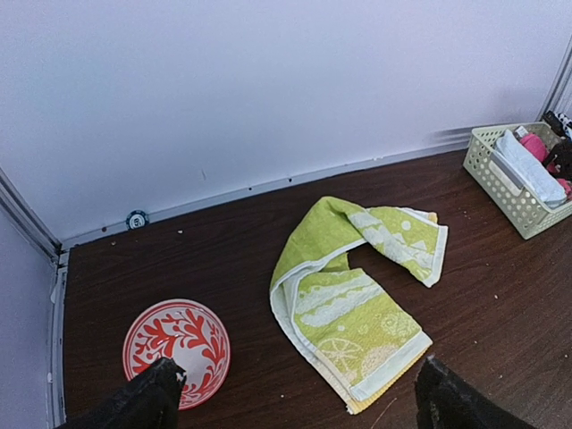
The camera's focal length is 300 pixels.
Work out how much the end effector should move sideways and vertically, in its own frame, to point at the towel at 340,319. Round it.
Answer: Right by 5 centimeters / down by 15 centimeters
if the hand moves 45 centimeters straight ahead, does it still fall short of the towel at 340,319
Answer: No
